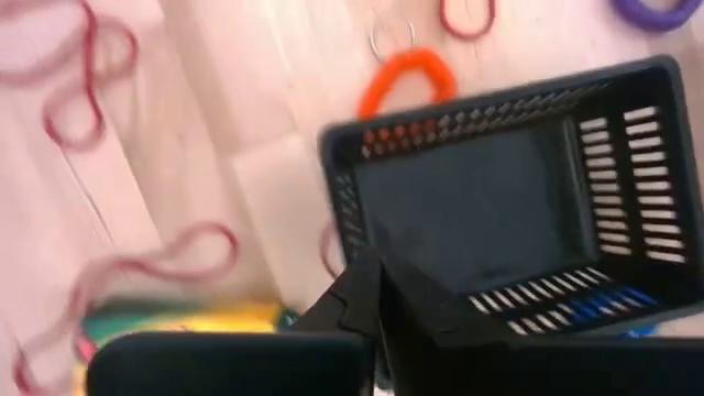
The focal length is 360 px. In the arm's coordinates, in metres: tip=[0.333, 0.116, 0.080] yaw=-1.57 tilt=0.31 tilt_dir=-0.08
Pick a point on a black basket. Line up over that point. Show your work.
Black basket: pixel (517, 187)
Where the gripper would land: (363, 225)
Offset right in the image ~ 0.089 m
Offset up in the image ~ 0.022 m
Image right, in the arm's axes = (cos(yaw), sin(yaw)) = (cos(-1.57), sin(-1.57)) = (0.001, -1.000)
Image up, in the arm's axes = (-sin(yaw), cos(yaw)) = (1.000, 0.001)
Move = offset right * image right + offset up * image up = 0.089 * (0.001, -1.000) + 0.022 * (1.000, 0.001) = (0.022, -0.089) m
Goal = tip + move = (0.333, 0.116) + (0.022, -0.089) = (0.355, 0.027) m
Distance to move = sqrt(0.022**2 + (-0.089)**2) = 0.092 m
Lined up to begin with (within 0.02 m)? 0.092 >= 0.02, so no
